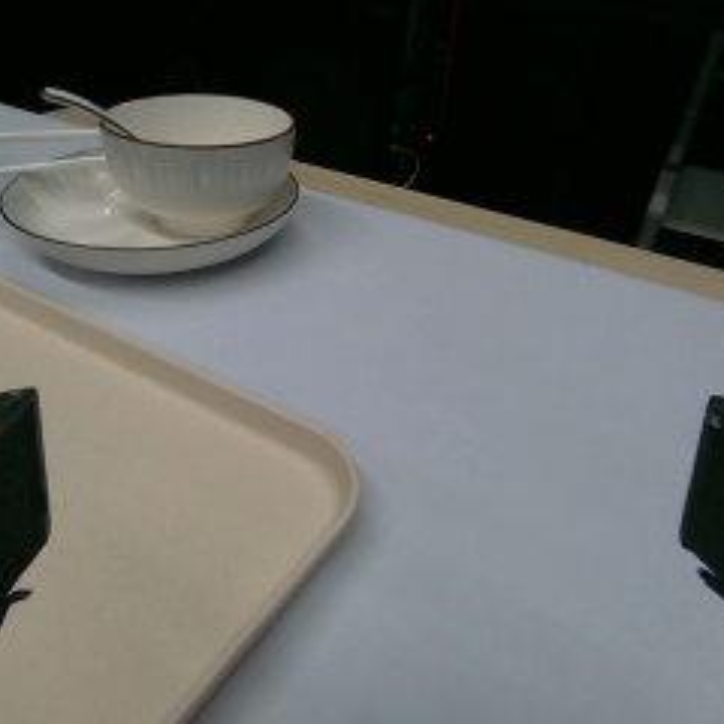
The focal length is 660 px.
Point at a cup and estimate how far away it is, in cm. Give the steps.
Pixel: (197, 170)
Endpoints: (107, 165), (288, 165)
Span in the image = 288 − 107 = 181 px
Physical span ≈ 10.3 cm
Depth = focal length × physical span / span in the image = 660 × 10.3 / 181 = 37.6 cm
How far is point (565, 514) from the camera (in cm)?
23.7
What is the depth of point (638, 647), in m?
0.195
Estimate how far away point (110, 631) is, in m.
0.195
